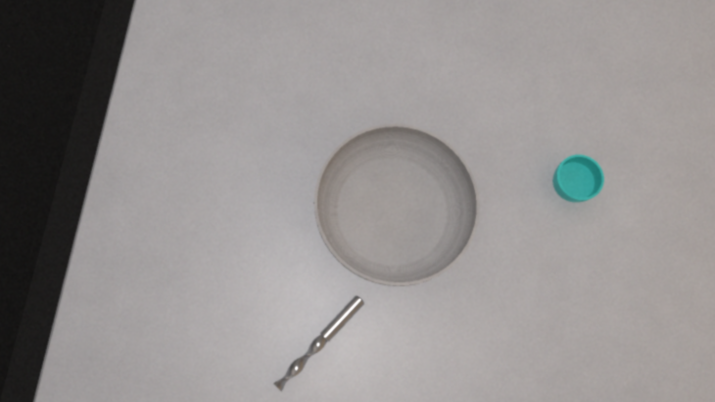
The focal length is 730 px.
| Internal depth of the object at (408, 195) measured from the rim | 26 millimeters |
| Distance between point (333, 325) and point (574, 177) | 204 millimeters |
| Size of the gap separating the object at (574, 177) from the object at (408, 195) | 65 millimeters |
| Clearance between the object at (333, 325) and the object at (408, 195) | 17 millimeters |
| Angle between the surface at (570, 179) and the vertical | 90° |
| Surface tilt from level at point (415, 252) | 0° |
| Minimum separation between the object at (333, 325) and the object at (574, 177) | 160 millimeters |
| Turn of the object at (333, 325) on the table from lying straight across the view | 47° |
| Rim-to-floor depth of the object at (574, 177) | 11 millimeters |
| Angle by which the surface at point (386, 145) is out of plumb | 44° |
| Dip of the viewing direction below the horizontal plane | 76° |
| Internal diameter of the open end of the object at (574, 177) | 30 millimeters |
